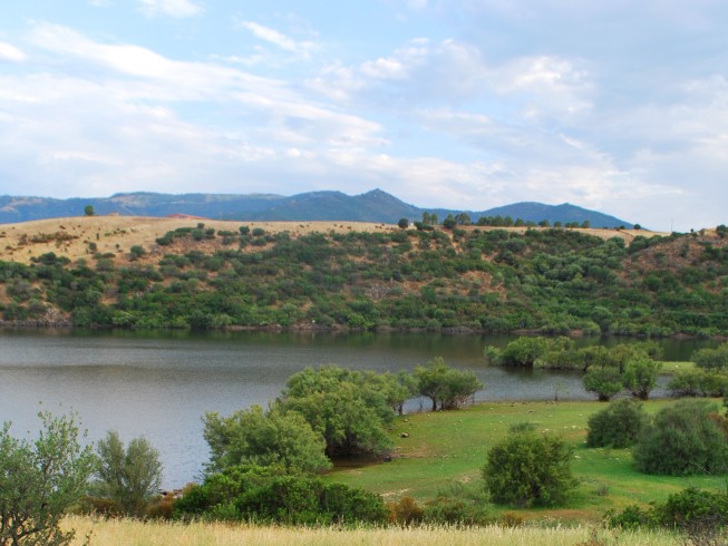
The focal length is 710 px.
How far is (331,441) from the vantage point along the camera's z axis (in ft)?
98.3

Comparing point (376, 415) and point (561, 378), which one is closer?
point (376, 415)

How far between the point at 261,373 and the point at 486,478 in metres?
31.8

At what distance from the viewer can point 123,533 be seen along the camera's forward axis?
36.7ft

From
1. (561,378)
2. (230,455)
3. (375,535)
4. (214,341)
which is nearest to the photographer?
(375,535)

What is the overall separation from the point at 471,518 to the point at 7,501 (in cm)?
1001

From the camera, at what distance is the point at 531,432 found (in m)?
21.7

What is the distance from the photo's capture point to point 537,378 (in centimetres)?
5432

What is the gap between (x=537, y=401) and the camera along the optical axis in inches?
1746

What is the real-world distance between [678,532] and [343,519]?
6.29 meters

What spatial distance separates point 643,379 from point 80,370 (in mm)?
37889

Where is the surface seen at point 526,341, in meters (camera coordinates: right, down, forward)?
(14.33, 6.05, 62.09)

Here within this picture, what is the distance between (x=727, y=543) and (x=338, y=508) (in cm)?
866

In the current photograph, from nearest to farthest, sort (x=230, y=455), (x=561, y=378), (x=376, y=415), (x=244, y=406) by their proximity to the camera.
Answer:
1. (x=230, y=455)
2. (x=376, y=415)
3. (x=244, y=406)
4. (x=561, y=378)

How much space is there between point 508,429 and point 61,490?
985 inches

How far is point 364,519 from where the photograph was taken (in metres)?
14.2

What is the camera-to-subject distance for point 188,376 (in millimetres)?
48133

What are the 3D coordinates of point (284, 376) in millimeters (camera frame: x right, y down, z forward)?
(-5562, 7276, 49954)

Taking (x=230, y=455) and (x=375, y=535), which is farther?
(x=230, y=455)

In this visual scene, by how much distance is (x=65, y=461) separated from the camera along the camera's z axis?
7.80 meters

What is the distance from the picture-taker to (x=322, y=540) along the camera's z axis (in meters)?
9.88

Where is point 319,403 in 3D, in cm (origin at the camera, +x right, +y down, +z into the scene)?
(-186, 551, 2976)

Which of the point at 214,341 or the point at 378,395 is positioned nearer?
the point at 378,395
